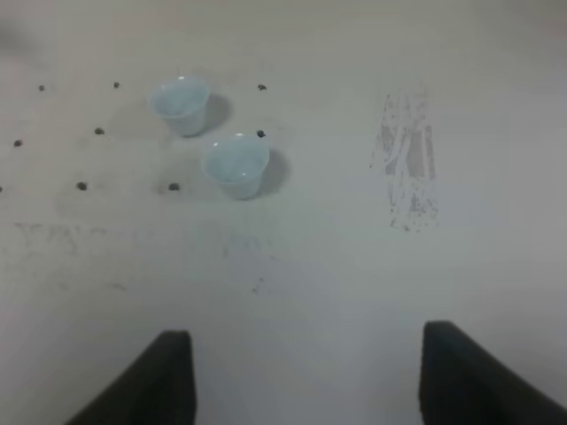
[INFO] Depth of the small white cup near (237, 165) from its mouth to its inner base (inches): 1.2
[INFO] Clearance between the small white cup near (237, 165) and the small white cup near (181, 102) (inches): 1.9
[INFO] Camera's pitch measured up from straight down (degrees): 38
